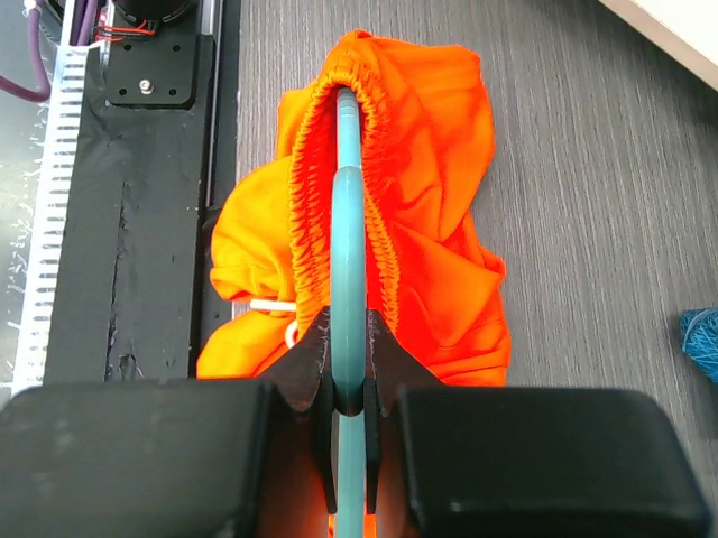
[request] what's the real distance the spot at (162,278) to the spot at (97,135)
[reply] I get 5.1 inches.
[request] The spot at (162,278): less than 6 inches from camera? Reply YES or NO.
[reply] NO
[request] What's the depth to the spot at (496,211)?
[reply] Its depth is about 13.7 inches.
[request] Please report the distance between the lens and the spot at (672,257).
[reply] It's about 13.5 inches away.
[request] I want to know how far the spot at (425,254) is from the spot at (496,211).
[reply] Roughly 3.5 inches.
[request] is the spot at (97,135) behind the spot at (425,254) depth-wise
Reply YES or NO.
[reply] YES
[request] Between the spot at (672,257) and the spot at (154,362), what's the distance?
[reply] Estimated: 16.0 inches.
[request] depth from camera for the spot at (30,218)
[reply] Its depth is about 13.3 inches.
